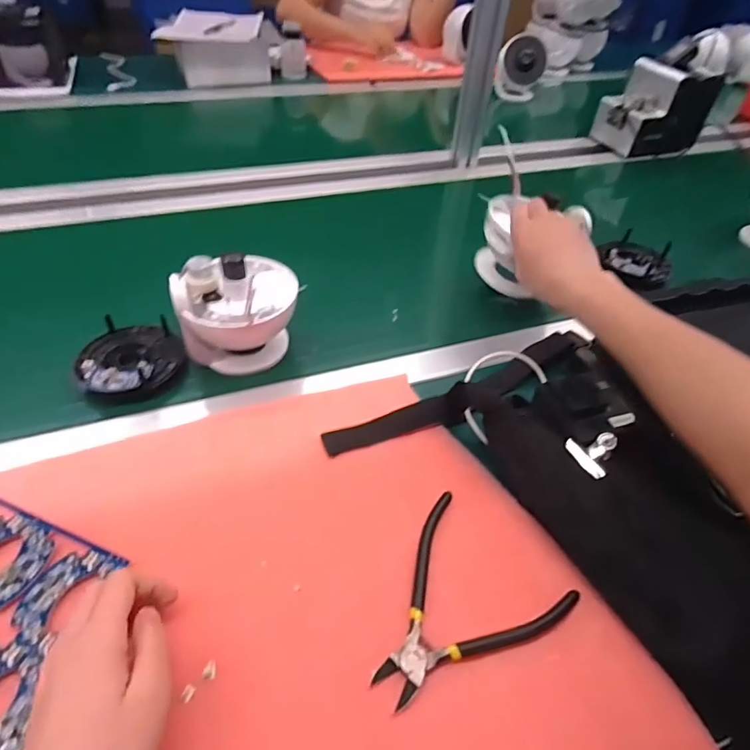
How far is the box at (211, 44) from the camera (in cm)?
122.3
